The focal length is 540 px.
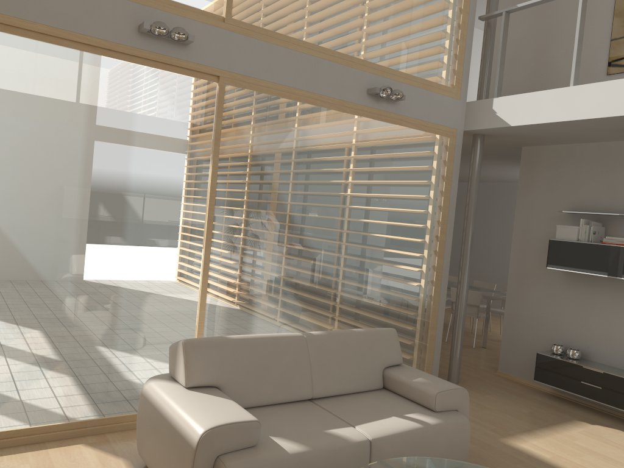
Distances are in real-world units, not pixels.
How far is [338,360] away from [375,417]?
0.51 meters

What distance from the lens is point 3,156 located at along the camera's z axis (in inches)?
132

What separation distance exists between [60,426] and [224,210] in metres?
1.88

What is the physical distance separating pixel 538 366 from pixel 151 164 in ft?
14.4

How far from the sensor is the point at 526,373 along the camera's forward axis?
20.0 ft

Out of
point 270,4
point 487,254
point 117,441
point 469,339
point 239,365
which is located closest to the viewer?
point 239,365

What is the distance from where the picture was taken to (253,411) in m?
3.34

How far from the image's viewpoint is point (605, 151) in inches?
218

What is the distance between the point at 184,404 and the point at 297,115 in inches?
99.5

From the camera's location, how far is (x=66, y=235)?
3589mm

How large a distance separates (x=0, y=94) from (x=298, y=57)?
2210mm

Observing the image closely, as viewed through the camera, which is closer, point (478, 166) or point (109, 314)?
point (109, 314)

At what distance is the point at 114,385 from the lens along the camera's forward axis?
3850 mm

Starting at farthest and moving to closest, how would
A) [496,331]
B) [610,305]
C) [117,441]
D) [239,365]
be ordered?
1. [496,331]
2. [610,305]
3. [117,441]
4. [239,365]

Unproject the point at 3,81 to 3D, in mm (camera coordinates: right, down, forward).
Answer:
(-1894, -933, 3317)

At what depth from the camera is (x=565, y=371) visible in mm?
5432

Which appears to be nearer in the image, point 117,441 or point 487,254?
point 117,441

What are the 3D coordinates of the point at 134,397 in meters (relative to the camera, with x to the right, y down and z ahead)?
(-1.29, 1.19, 3.94)

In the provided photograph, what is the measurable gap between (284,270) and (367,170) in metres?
1.23

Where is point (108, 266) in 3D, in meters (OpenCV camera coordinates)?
(-1.41, 0.23, 3.76)

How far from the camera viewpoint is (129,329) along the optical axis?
3876 millimetres

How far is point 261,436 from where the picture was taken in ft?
9.78
